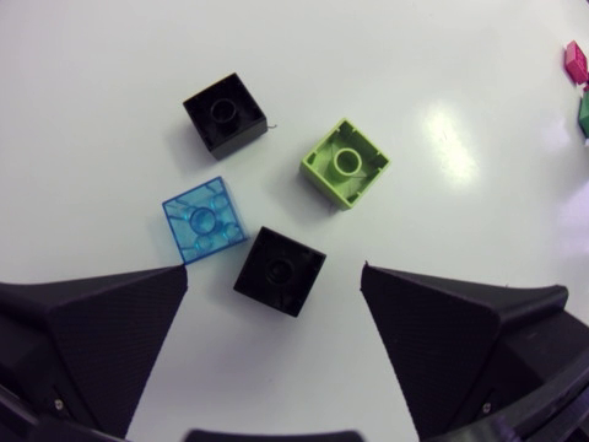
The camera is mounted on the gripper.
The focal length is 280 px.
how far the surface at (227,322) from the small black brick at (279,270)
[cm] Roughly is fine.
5 centimetres
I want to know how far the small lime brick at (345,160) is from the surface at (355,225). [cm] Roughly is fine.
4 centimetres
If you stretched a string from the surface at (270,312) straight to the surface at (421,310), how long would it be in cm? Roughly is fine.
9 centimetres
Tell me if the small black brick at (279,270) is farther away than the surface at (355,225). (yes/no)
no
